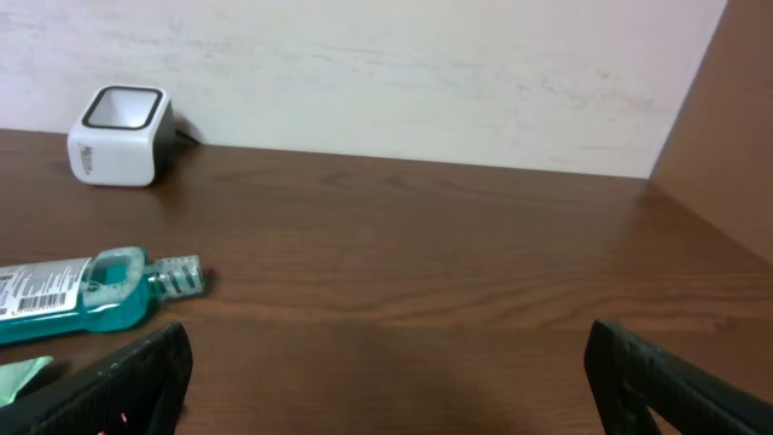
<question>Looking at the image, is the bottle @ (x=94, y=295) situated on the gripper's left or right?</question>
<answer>Pretty sure it's left.</answer>
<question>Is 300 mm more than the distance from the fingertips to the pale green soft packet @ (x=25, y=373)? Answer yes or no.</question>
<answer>yes</answer>
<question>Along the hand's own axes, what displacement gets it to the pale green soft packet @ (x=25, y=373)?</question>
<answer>It's 209 mm to the left, 107 mm down and 95 mm forward in the gripper's frame.</answer>
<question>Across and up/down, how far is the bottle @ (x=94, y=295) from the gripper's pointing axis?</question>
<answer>In the gripper's frame, pointing the fingers straight at the bottle @ (x=94, y=295) calls for a shift of 195 mm to the left and 86 mm down.</answer>
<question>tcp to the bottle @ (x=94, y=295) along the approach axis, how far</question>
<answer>I'd say 143 mm.</answer>
